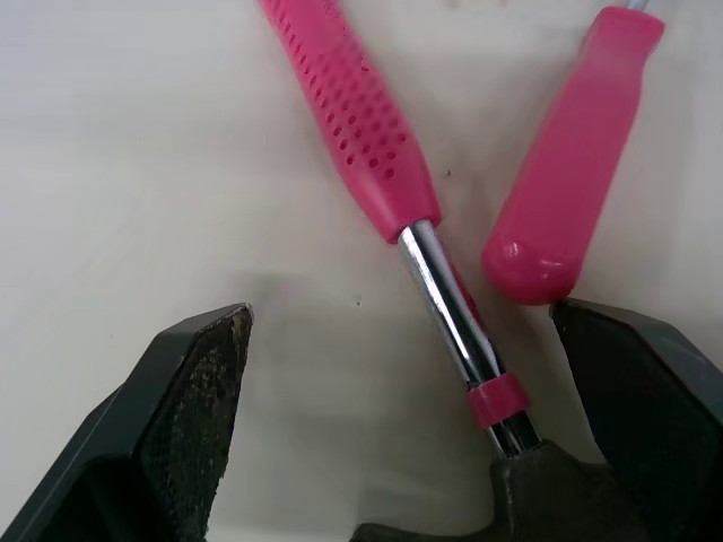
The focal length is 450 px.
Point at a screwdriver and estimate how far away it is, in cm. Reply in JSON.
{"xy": [533, 254], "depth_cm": 9.1}
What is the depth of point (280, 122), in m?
0.12
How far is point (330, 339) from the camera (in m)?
0.10
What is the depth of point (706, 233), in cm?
10.4
